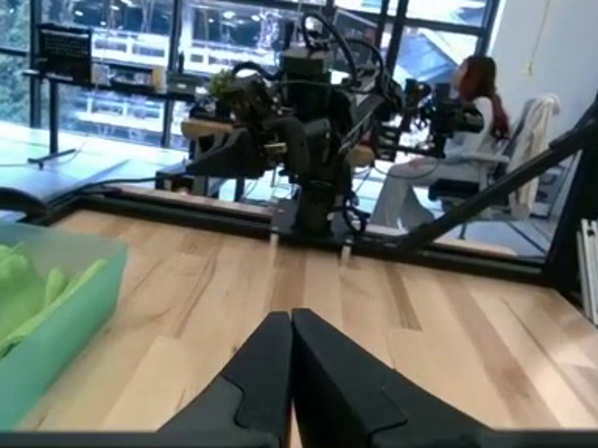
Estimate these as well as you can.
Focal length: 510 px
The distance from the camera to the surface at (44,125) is 160.2 inches.
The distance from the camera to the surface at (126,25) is 150.3 inches.
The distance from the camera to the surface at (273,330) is 3.6 inches.
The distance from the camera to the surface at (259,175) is 23.7 inches.
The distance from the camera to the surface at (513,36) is 147.2 inches.
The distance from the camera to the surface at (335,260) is 29.1 inches.
